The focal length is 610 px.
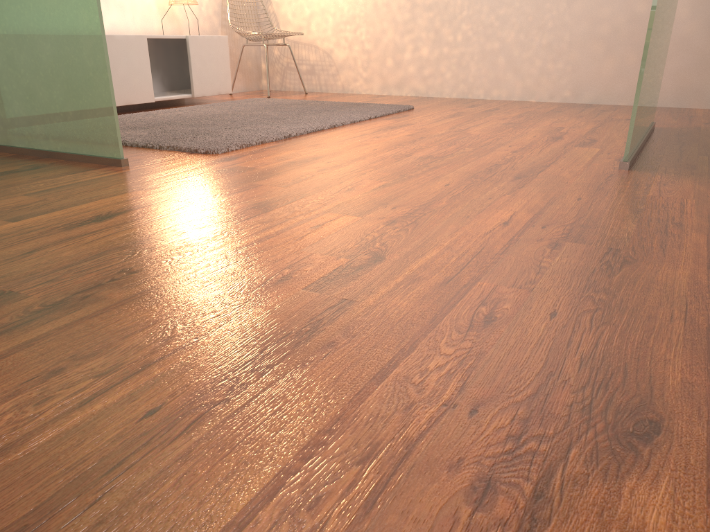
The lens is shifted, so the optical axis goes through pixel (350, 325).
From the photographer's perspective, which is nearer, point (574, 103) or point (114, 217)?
point (114, 217)

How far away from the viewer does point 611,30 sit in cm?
418

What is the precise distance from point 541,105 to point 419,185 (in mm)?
2834

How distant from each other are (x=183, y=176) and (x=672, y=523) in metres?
1.84

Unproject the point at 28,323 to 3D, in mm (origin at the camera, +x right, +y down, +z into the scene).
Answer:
(-518, -2, 983)

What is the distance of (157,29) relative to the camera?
4.41 metres

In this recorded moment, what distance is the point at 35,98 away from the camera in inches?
90.0

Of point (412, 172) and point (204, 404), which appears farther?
point (412, 172)

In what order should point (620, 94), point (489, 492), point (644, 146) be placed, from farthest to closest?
point (620, 94)
point (644, 146)
point (489, 492)

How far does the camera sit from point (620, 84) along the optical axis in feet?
14.0

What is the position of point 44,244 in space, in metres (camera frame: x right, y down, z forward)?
(-0.68, -0.18, 1.37)

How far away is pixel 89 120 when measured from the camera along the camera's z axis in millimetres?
2194

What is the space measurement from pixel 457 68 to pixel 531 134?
2.08m

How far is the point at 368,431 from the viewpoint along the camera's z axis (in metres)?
0.71

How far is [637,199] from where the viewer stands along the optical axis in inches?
69.0

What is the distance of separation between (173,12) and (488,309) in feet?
14.5

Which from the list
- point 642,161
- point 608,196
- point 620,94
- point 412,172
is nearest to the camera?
point 608,196

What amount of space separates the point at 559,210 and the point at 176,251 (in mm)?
1005

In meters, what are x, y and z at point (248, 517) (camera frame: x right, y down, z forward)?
(-0.10, 0.18, 0.59)

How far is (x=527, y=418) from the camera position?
2.43 feet

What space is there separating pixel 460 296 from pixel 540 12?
4069mm

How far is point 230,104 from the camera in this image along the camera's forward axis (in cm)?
413

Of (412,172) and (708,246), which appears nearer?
(708,246)
